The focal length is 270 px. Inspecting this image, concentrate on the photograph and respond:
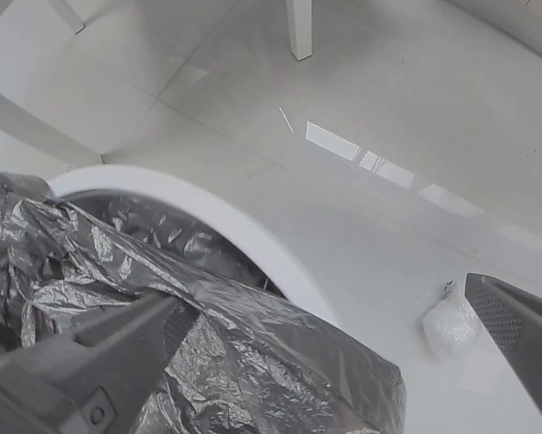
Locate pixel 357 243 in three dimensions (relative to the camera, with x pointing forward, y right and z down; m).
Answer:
(0.347, 0.110, 0.038)

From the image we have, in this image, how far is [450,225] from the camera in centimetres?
33.0

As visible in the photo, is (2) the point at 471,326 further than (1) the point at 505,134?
No

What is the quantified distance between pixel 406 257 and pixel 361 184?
4.51 inches

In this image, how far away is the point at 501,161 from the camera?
32.2cm

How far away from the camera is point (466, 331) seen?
0.270 meters

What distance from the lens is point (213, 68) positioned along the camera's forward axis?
394mm

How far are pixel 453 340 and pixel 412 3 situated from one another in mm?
565

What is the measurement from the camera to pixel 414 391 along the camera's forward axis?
31.9cm

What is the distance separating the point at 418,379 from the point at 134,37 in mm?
716

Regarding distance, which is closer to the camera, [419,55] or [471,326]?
[471,326]

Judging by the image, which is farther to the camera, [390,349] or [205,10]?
[205,10]

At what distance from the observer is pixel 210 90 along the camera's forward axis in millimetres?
391

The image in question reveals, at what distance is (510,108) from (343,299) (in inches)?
16.53

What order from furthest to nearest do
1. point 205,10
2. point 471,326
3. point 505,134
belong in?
point 205,10, point 505,134, point 471,326

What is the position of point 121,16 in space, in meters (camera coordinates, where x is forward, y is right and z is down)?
(0.434, -0.331, -0.375)

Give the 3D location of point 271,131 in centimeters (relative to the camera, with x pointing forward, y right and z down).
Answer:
(37.3, -0.1, -11.9)

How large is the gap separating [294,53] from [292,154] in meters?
0.163

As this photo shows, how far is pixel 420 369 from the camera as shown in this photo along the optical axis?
32.1cm

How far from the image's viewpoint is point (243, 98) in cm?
38.3

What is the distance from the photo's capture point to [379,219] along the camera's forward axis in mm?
345

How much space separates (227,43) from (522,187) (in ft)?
1.788

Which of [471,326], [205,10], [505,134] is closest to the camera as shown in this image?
[471,326]
